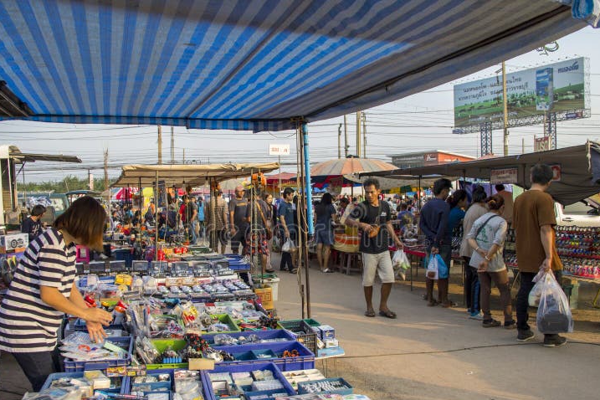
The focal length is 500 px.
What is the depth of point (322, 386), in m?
3.127
